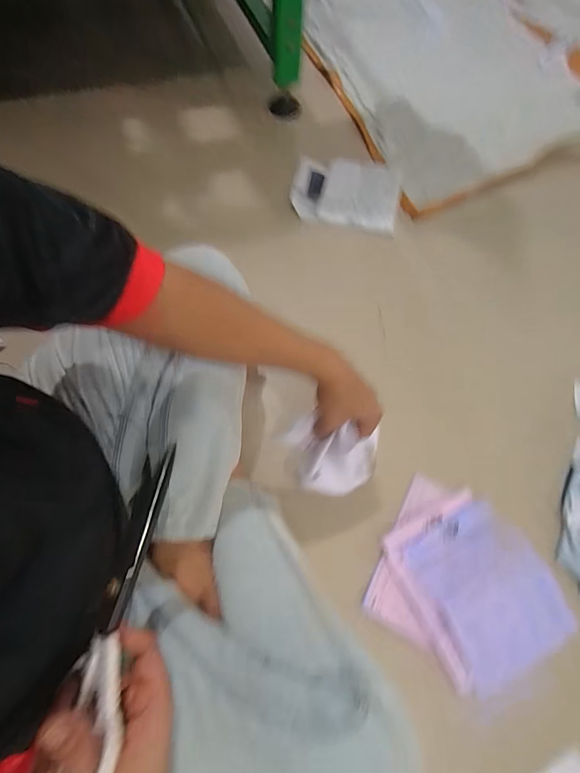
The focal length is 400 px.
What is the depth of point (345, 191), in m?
0.879
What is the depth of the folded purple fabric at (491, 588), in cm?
52.4
